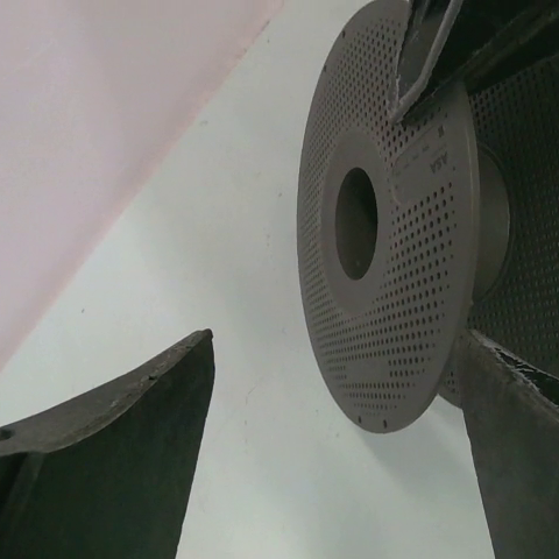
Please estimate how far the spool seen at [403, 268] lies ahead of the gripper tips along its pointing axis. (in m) about 0.048 m
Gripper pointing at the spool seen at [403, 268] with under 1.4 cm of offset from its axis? no
